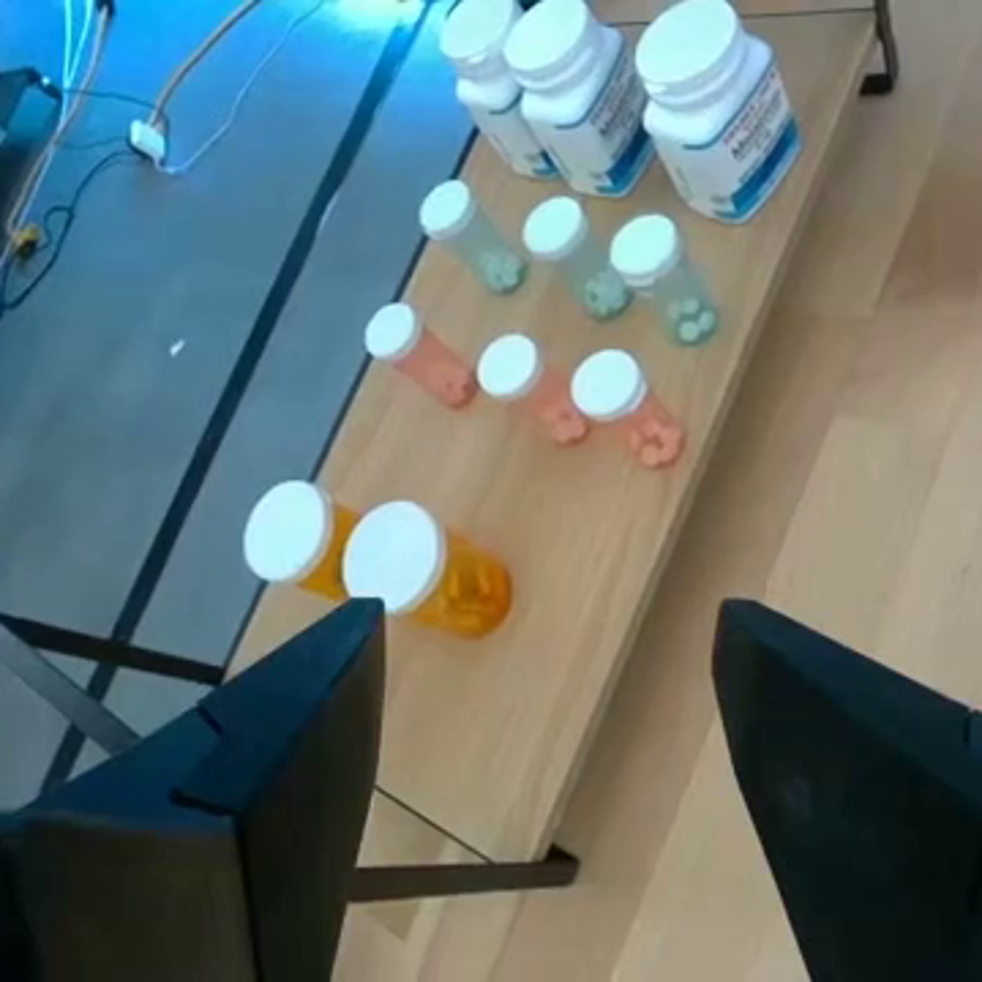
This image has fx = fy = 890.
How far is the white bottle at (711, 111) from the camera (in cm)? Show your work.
Actual size ≈ 5.2 cm
Edge pixels: (656, 139), (778, 78)
Apparent size = sqrt((778 - 656)^2 + (139 - 78)^2) = 136 px
Depth = focal length * actual size / apparent size = 890 * 5.2 / 136 = 34.0 cm
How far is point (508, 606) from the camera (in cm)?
38.7
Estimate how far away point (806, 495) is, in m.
0.381
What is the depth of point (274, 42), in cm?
241.7
